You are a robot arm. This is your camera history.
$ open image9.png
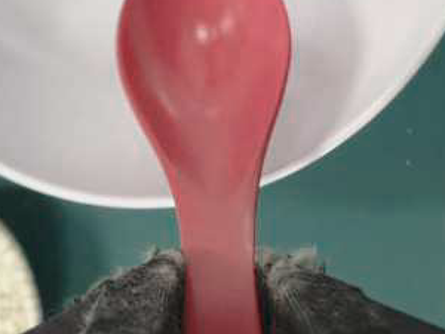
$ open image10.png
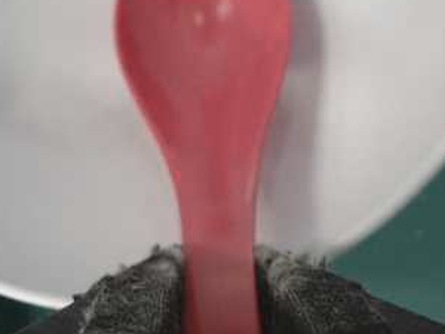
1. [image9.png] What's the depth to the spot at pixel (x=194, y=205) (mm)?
160
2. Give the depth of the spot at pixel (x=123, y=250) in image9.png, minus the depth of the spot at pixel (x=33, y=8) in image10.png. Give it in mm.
67
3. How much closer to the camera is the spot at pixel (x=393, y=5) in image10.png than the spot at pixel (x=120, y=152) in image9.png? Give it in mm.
31
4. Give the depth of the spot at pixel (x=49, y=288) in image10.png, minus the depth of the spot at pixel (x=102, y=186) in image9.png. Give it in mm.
-37
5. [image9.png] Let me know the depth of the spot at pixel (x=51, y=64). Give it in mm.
253
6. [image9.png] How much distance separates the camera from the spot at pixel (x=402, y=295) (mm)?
286
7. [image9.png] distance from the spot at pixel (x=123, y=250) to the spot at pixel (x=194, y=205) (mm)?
138
